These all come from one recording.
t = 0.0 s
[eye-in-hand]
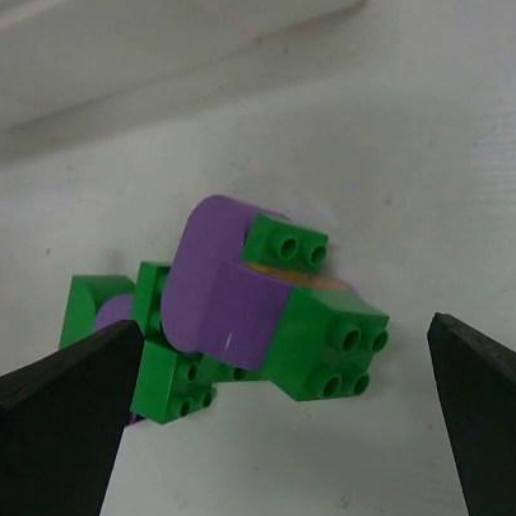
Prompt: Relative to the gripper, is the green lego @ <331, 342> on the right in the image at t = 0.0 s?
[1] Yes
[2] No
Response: 1

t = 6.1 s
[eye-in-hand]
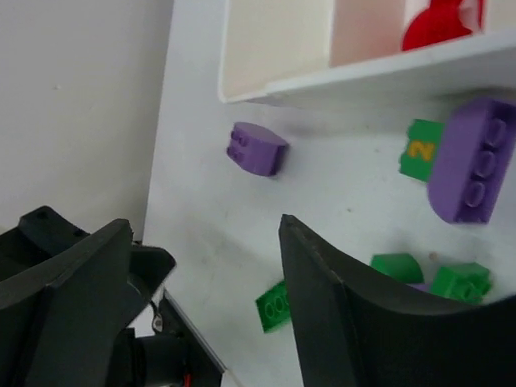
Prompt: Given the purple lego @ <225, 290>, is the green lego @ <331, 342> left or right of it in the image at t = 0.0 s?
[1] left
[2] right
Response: 2

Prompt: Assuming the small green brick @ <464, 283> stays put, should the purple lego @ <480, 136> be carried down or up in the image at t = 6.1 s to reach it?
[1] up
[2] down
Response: 2

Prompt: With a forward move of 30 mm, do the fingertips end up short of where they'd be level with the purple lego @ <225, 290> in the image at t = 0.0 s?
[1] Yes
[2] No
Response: 2

